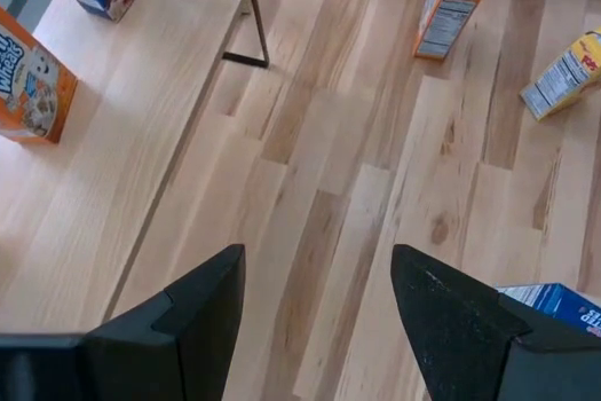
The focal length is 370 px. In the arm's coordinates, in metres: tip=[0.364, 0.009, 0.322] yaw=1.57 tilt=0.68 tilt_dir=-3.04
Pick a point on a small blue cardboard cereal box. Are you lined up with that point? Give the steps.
Small blue cardboard cereal box: pixel (551, 298)
Spot straight below the gripper: (326, 308)
Error right in the picture: about 0.183 m
Error up in the picture: about 0.001 m
Picture right, in the arm's axes = (cos(yaw), sin(yaw)) = (cos(1.57), sin(1.57)) = (0.001, 1.000)
Picture up, in the arm's axes = (-sin(yaw), cos(yaw)) = (-1.000, 0.001)
Move = error right * picture right + error up * picture up = 0.183 * (0.001, 1.000) + 0.001 * (-1.000, 0.001) = (-0.001, 0.183) m
New position = tip + move = (0.364, 0.009) + (-0.001, 0.183) = (0.363, 0.192) m
Length of the move = sqrt((-0.001)^2 + 0.183^2) = 0.183 m
Lined up (within 0.02 m)? 0.183 >= 0.02, so no
